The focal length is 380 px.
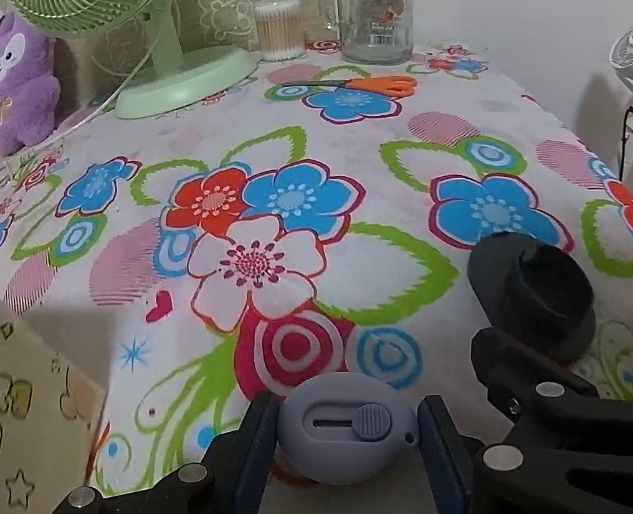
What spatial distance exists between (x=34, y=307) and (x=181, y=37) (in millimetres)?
431

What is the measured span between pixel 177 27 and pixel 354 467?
0.557 m

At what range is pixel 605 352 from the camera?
0.424 ft

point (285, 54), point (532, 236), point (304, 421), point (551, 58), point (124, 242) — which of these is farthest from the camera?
point (551, 58)

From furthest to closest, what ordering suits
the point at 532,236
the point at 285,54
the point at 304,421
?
the point at 285,54 → the point at 532,236 → the point at 304,421

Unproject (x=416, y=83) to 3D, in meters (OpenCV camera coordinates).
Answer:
(0.091, -0.168, 0.332)

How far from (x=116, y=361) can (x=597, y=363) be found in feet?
0.704

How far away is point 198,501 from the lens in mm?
63

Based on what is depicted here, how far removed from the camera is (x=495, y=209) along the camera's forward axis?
0.648 ft

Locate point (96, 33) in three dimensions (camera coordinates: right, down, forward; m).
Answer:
(-0.214, -0.222, 0.279)

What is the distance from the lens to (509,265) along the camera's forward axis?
0.154 m

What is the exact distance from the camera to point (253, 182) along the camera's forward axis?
237 millimetres

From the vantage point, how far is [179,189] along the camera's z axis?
245 millimetres

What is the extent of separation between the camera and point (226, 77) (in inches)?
14.72

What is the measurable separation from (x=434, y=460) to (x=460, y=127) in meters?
0.250

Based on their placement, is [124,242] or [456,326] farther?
[124,242]

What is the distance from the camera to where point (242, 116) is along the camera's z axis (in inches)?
12.33

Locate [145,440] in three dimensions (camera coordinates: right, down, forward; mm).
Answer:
(-69, 70, 128)

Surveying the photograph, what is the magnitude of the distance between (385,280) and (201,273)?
0.090m

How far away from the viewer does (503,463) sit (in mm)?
54

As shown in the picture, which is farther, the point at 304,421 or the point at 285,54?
the point at 285,54

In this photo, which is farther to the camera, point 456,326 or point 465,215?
point 465,215

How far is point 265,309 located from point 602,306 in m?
0.160
